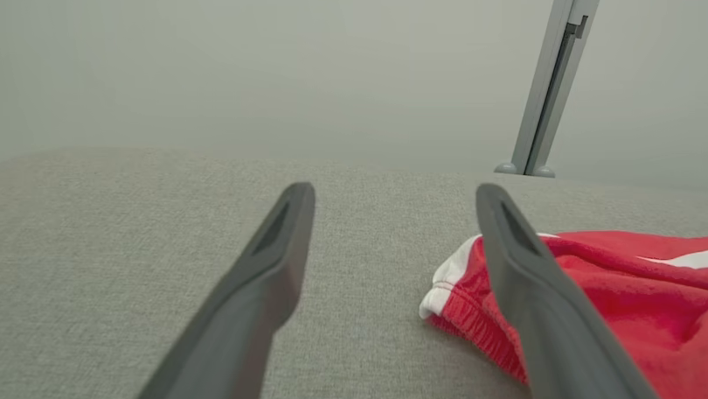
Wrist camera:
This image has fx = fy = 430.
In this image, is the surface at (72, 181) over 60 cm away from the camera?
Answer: no
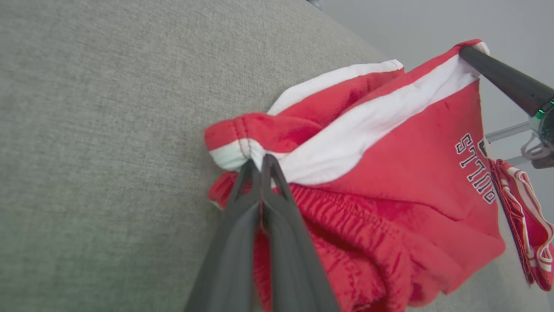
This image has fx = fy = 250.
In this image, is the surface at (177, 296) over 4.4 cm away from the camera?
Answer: yes
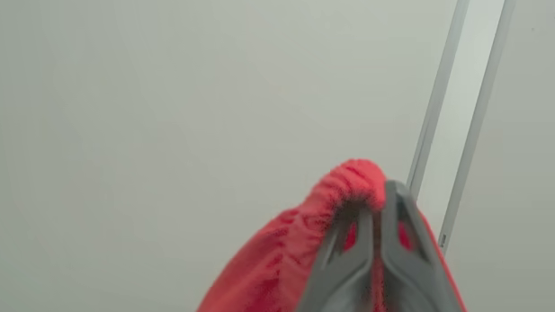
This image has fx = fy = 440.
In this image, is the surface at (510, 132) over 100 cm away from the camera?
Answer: no
